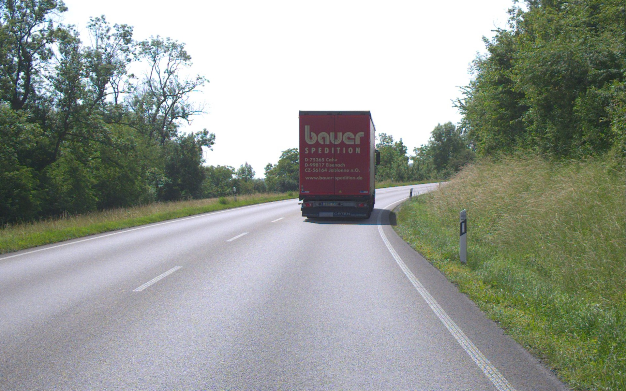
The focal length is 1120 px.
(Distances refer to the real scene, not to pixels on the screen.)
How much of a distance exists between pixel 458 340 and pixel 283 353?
1885mm

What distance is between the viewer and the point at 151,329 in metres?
11.3

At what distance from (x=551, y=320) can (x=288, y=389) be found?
4824 mm

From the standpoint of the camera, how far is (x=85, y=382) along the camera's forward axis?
842 centimetres

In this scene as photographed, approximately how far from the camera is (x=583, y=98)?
102 feet

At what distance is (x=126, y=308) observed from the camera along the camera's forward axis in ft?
43.0

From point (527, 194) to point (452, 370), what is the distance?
19.2 meters

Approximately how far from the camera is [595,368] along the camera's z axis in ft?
29.3

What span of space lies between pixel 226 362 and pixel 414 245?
16744mm

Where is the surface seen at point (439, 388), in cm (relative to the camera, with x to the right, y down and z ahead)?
(95, 145, 829)

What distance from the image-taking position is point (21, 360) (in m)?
9.35

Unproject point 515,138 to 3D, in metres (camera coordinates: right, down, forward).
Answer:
(8.31, -2.14, 45.29)

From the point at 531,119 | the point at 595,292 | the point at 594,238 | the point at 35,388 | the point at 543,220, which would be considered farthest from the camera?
the point at 531,119

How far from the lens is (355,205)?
39.2 meters

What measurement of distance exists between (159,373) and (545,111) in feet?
102

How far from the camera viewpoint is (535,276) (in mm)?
17274

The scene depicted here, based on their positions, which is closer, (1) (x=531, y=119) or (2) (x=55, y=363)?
(2) (x=55, y=363)

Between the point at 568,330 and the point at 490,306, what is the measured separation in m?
2.13

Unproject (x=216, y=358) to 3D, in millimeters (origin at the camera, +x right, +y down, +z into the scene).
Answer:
(-812, 1426, 9576)

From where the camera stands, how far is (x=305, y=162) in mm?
38852

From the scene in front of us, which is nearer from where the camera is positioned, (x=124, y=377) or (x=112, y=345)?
(x=124, y=377)

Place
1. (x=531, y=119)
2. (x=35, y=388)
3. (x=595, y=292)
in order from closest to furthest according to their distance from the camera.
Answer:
(x=35, y=388) < (x=595, y=292) < (x=531, y=119)

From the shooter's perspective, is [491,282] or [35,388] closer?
[35,388]
